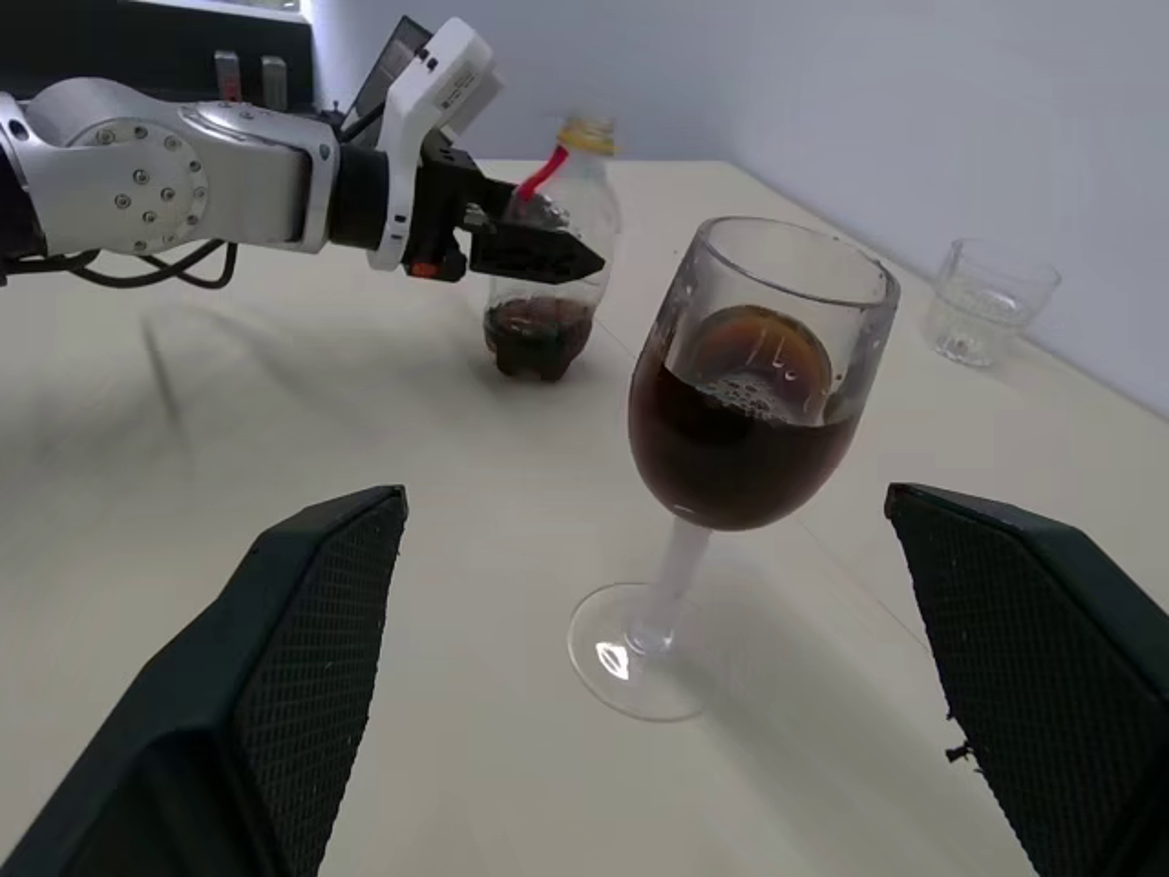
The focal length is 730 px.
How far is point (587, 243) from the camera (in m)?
0.388
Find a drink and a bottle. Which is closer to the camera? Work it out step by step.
Drink: pixel (733, 439), depth ~ 20.9 cm
Bottle: pixel (537, 324), depth ~ 41.5 cm
Comparison: 20.9 < 41.5
Answer: drink
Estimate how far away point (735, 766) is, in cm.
27.0
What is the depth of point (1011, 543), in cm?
7.6
